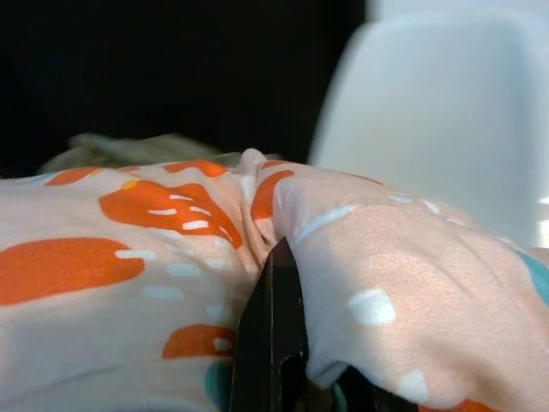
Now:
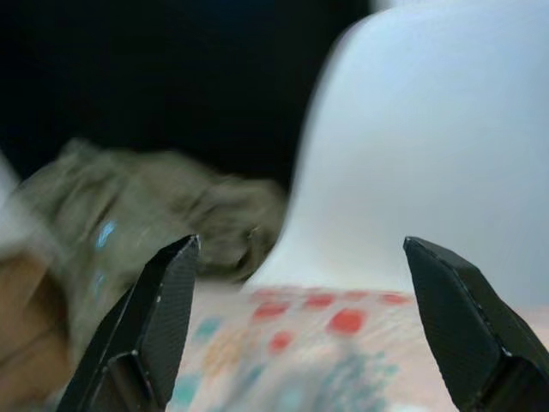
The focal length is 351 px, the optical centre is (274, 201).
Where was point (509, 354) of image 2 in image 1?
on the gripper
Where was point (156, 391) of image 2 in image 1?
on the gripper
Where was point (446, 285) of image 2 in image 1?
on the gripper
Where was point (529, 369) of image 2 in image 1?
on the gripper
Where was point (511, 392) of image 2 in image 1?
on the gripper
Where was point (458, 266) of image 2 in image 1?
on the gripper
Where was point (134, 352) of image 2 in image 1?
on the gripper
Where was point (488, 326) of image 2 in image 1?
on the gripper
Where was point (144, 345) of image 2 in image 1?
on the gripper
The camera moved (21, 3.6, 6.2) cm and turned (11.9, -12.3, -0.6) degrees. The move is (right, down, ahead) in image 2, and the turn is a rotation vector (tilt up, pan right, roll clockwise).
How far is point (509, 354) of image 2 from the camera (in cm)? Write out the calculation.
Match in image 1: it moves with the camera, so can't triangulate
Depth by eye ≈ 6.7 cm
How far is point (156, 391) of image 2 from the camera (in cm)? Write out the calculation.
Match in image 1: it moves with the camera, so can't triangulate
Depth by eye ≈ 7.7 cm
